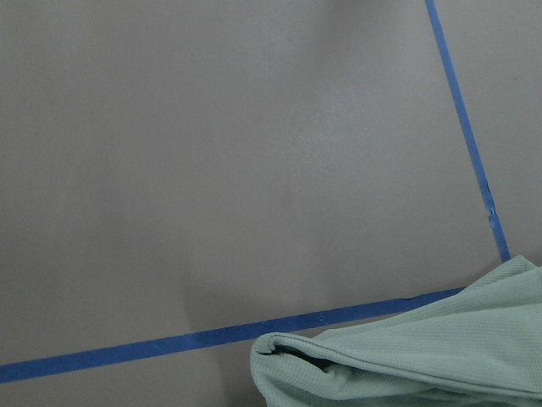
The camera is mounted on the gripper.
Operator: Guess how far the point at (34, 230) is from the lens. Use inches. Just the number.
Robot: 9.7
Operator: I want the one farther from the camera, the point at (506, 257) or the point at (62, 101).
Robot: point at (506, 257)
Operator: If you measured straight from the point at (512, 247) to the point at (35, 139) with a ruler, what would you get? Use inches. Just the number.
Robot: 14.3
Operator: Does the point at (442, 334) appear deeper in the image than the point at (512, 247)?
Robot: Nope
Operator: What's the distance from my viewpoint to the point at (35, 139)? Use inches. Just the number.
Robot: 10.3
